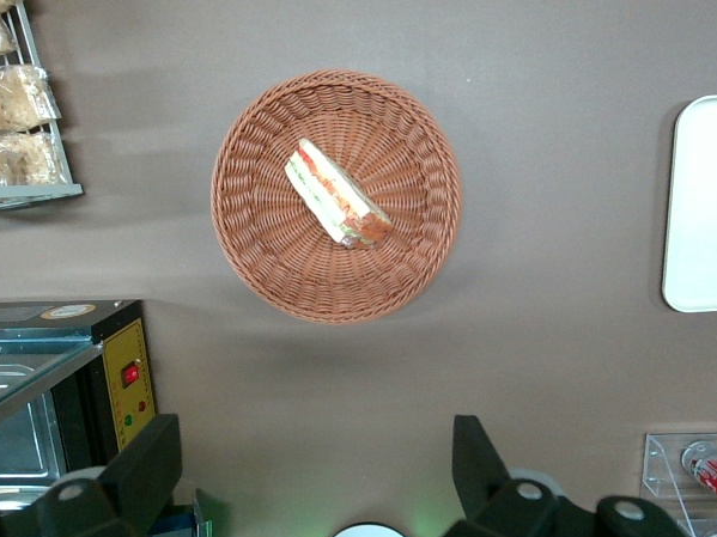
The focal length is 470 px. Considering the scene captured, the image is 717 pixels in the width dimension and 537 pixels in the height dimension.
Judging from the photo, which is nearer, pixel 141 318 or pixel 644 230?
pixel 644 230

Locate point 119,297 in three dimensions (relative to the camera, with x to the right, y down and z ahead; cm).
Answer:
(-33.0, 4.0, 63.5)

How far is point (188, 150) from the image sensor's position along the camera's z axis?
589 millimetres

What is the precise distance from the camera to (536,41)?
54.7cm

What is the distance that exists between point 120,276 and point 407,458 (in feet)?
1.569

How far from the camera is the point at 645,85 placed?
1.811 ft

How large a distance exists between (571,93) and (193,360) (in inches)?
23.69

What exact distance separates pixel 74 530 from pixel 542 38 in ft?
2.035

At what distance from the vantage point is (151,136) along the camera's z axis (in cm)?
58.8

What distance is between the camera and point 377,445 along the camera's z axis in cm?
66.7

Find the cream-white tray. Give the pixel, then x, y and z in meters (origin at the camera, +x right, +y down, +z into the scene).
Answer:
[705, 209], at (0.432, -0.073, 0.578)

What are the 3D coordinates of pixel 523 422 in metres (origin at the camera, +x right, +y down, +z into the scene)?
(0.232, 0.217, 0.650)

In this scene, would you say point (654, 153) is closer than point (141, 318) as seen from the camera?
Yes

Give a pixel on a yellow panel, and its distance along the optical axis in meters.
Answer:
[126,382], 0.591 meters

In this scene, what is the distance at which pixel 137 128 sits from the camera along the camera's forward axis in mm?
586

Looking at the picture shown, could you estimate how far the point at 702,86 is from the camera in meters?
0.550

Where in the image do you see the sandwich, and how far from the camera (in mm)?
[338,196], 486 mm

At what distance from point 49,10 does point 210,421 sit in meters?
0.569

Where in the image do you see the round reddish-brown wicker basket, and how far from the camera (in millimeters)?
(269, 250), 599 millimeters

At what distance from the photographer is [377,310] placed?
1.850 ft

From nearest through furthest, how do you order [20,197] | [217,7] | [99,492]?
[99,492] < [20,197] < [217,7]
